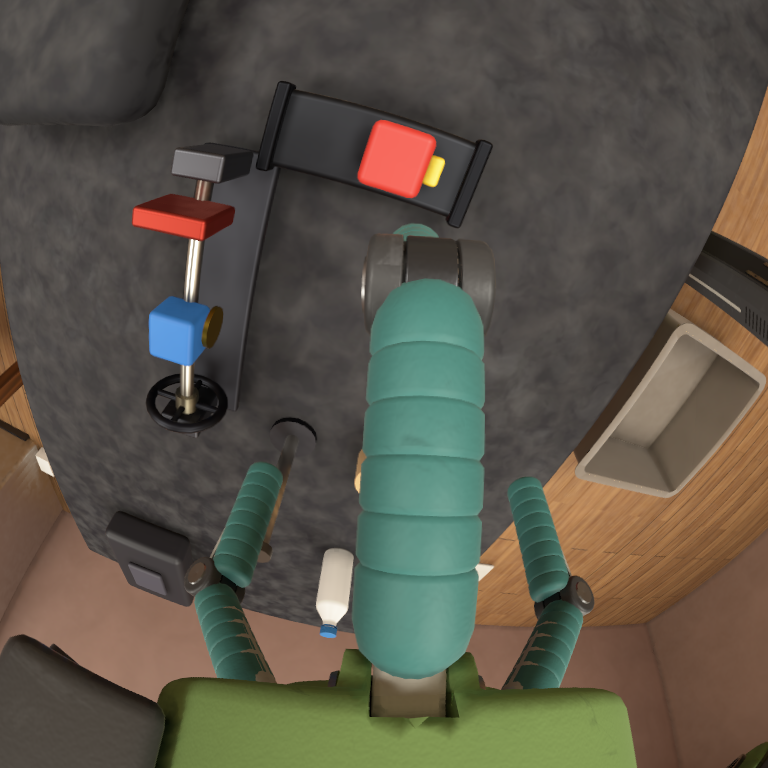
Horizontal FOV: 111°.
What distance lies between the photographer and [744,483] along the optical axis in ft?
5.785

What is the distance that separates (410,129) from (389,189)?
56mm

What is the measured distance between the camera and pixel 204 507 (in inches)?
27.51

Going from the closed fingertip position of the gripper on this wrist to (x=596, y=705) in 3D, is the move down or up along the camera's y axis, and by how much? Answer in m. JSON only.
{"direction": "down", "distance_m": 0.026}

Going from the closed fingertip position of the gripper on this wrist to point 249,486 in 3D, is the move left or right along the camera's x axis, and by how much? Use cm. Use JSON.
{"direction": "left", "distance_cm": 5.3}

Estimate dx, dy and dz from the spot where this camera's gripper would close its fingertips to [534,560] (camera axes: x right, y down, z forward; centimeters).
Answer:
(4.3, 4.4, -1.7)

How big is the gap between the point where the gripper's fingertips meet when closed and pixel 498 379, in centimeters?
39.5

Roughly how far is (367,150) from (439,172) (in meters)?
0.064

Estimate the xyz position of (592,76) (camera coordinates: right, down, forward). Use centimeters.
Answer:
(21.4, -31.5, 28.1)

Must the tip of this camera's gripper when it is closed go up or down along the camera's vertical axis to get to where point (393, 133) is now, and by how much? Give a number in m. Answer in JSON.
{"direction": "up", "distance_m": 0.216}

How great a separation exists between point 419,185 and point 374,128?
0.204ft

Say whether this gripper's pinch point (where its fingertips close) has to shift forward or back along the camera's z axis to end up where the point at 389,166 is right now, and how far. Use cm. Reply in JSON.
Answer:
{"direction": "forward", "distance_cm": 16.5}

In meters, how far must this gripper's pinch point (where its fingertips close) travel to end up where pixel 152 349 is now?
0.312

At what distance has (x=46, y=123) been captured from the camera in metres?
0.250

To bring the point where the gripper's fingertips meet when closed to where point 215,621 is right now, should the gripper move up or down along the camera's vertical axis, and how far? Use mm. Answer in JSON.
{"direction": "down", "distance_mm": 51}

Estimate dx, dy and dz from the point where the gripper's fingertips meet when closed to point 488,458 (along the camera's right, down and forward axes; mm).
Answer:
(152, 100, 449)

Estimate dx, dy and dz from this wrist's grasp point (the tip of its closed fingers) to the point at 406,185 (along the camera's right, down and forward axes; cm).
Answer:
(1.3, -17.9, 17.3)

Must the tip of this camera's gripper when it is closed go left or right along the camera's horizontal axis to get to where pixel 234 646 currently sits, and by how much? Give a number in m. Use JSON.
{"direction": "left", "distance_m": 0.043}

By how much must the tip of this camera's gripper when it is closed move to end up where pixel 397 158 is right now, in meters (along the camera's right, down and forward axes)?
(0.005, -0.198, 0.160)

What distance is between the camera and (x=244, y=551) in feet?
0.365
